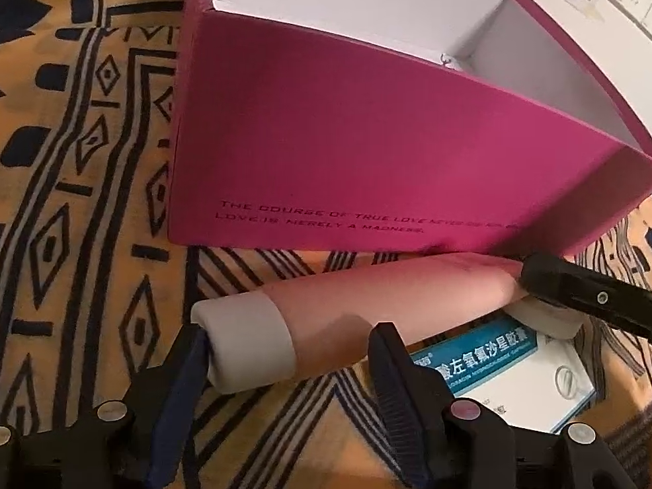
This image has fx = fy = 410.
<question>Say whether the pink tube appears up or down from the pink box located at (371, 90) in the image.</question>
<answer>down</answer>
<question>Judging by the image, which way, down or up, should the pink box located at (371, 90) go to reach the white cap located at (253, 352)?</question>
<answer>down</answer>
<question>Does the white cap located at (253, 352) come in wider than 0.4 inches? Yes or no?</question>
<answer>Yes.</answer>
<question>To get to the pink box located at (371, 90), must the white cap located at (253, 352) move right or left in the picture?</question>
<answer>right</answer>
